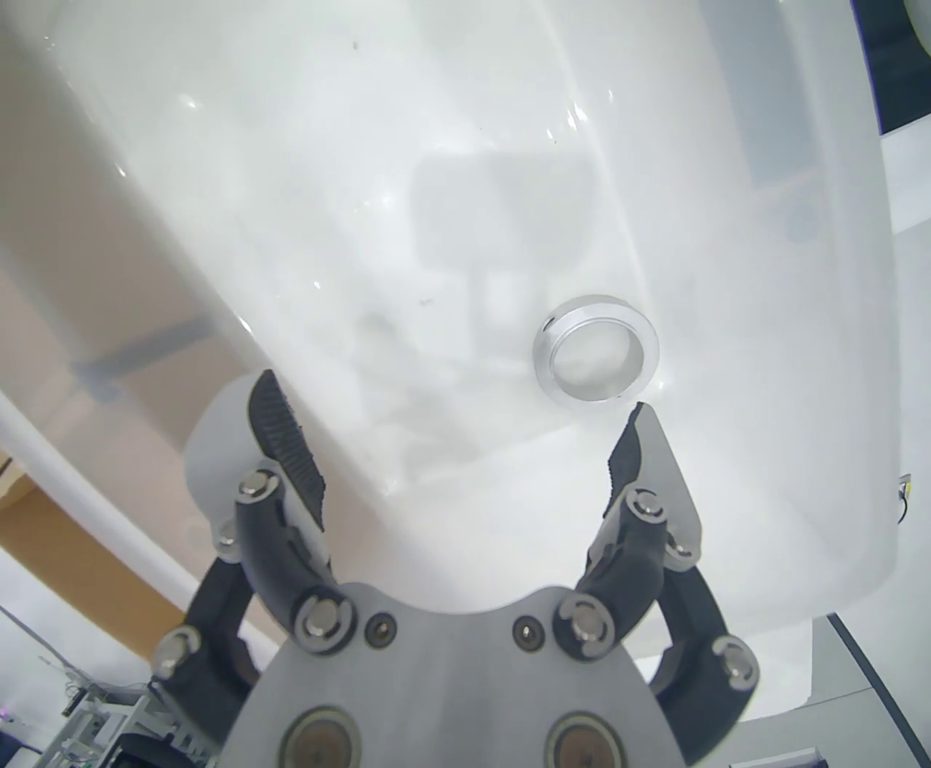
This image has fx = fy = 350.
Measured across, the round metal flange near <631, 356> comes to 49 mm.
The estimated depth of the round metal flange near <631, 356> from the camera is 149 mm.
